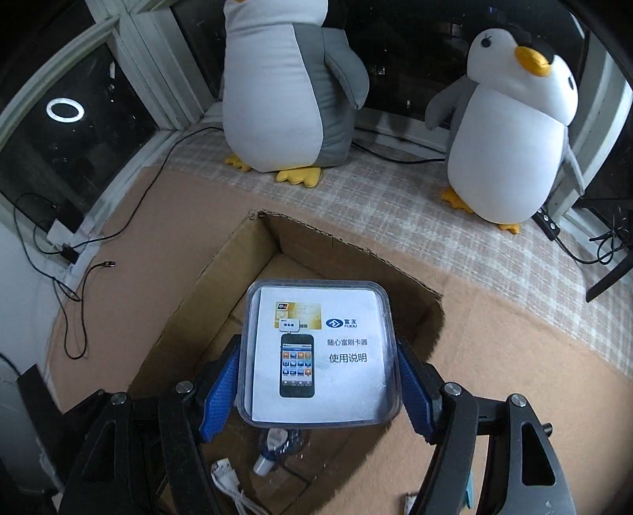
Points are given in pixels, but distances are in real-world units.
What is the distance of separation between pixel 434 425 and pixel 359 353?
44mm

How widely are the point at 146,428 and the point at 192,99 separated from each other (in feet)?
1.947

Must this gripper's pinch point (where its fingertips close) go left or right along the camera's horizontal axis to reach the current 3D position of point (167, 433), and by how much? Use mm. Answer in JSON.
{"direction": "left", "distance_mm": 44}

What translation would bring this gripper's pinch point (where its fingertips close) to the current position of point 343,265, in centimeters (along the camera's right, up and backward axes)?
(1.9, 4.4, -6.1)

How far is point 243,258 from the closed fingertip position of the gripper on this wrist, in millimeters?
117

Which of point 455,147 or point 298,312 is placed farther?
point 455,147

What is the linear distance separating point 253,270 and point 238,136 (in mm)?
174

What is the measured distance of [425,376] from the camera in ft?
0.260

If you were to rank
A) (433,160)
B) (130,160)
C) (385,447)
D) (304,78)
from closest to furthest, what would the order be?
(385,447) → (304,78) → (433,160) → (130,160)

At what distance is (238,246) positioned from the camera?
0.198 metres

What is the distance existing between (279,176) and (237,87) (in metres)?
0.129

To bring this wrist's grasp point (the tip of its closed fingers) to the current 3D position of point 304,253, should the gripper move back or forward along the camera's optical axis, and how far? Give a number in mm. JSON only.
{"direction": "forward", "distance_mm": 87}

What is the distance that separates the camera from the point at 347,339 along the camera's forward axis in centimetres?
9.8

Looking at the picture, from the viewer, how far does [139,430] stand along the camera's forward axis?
0.055m

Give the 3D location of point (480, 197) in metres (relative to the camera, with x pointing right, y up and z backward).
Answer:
(0.162, 0.078, -0.196)

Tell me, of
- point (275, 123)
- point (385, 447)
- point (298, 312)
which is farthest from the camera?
point (275, 123)

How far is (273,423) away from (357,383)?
0.038m

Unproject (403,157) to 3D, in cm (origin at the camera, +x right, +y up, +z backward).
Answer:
(11.2, 15.4, -28.3)

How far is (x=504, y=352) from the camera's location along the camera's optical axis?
17.0 cm

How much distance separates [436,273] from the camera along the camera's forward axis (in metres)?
0.212

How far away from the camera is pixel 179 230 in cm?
29.4

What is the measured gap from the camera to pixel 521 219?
0.621 ft

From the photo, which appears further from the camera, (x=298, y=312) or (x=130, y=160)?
(x=130, y=160)

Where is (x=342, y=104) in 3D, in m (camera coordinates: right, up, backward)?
(0.027, 0.189, -0.223)

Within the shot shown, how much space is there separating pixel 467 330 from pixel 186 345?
0.830 feet

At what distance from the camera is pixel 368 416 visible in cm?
8.5
